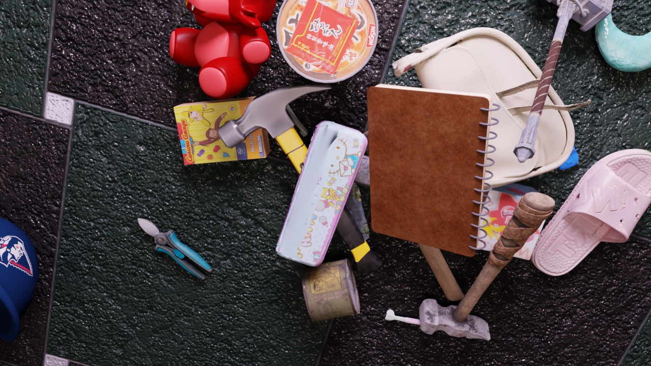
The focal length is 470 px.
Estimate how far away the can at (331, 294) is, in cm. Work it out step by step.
Opposite edges: (323, 263), (334, 318)
True size parallel to the image plane ≈ 9.1 cm
Size in the image = sqrt((334 - 323)^2 + (318 - 263)^2) = 56 px
Depth = focal length * true size / size in the image = 470 * 9.1 / 56 = 76.4 cm
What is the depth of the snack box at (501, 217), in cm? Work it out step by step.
Opposite edges: (530, 186), (514, 256)
True size parallel to the image plane ≈ 10.8 cm
Size in the image = sqrt((530 - 514)^2 + (256 - 186)^2) = 72 px
Depth = focal length * true size / size in the image = 470 * 10.8 / 72 = 70.5 cm
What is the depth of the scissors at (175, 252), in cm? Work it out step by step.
Opposite edges: (139, 218), (205, 278)
True size parallel to the image plane ≈ 15.2 cm
Size in the image = sqrt((205 - 139)^2 + (278 - 218)^2) = 89 px
Depth = focal length * true size / size in the image = 470 * 15.2 / 89 = 80.3 cm
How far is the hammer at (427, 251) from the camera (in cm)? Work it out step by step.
Opposite edges: (360, 166), (462, 298)
True size parallel to the image plane ≈ 26.1 cm
Size in the image = sqrt((462 - 360)^2 + (298 - 166)^2) = 167 px
Depth = focal length * true size / size in the image = 470 * 26.1 / 167 = 73.5 cm
